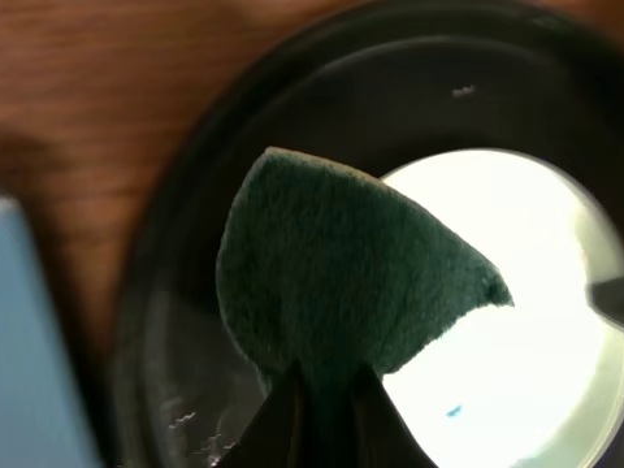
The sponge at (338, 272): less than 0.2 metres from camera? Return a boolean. True
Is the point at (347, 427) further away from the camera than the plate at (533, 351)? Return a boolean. False
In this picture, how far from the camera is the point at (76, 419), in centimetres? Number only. 18.7
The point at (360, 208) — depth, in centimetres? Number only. 10.3
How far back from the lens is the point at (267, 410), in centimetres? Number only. 6.9
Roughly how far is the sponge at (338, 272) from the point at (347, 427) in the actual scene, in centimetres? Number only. 3.3
